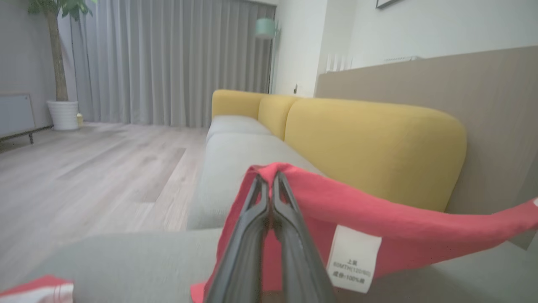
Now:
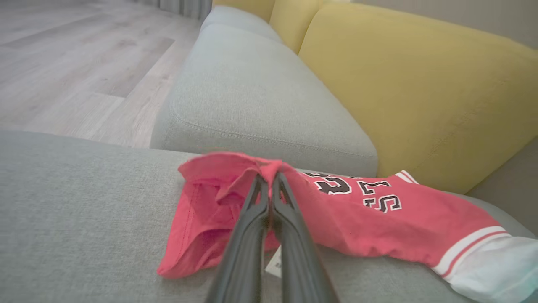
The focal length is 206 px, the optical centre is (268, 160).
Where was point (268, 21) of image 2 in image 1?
[257, 119]
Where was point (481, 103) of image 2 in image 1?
[404, 152]
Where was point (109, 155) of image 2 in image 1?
[176, 235]
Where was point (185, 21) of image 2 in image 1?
[191, 131]
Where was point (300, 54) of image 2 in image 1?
[285, 140]
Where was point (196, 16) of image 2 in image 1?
[200, 125]
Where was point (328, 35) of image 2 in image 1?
[301, 124]
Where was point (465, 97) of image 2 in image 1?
[393, 150]
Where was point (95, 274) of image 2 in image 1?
[188, 284]
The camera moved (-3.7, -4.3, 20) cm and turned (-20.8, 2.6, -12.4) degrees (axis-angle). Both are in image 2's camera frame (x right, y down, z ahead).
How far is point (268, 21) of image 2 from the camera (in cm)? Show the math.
Match in image 1: (257, 119)
Lens distortion: small
With the camera's turn undone = (257, 119) rotated by (20.8, -2.6, 12.4) degrees = (265, 28)
Parallax in y = 28 − 21 = 7 px, too small to triangulate
Estimated depth ≈ 223.0 cm
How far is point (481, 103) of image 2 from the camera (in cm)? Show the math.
Match in image 1: (404, 152)
Lens distortion: too large to triangulate
Estimated depth ≈ 41.1 cm
